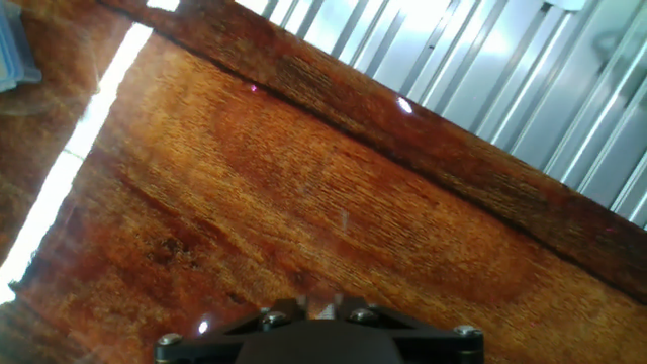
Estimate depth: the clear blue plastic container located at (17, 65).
44.2 cm.
